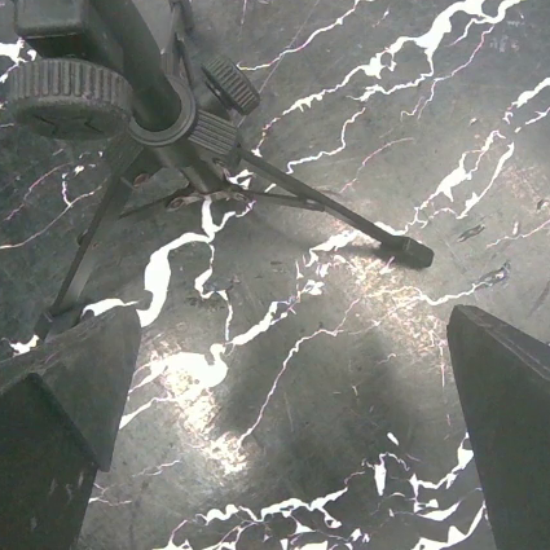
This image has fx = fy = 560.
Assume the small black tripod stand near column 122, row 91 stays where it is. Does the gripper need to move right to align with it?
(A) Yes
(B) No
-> (B) No
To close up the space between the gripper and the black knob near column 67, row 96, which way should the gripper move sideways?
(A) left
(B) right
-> (A) left
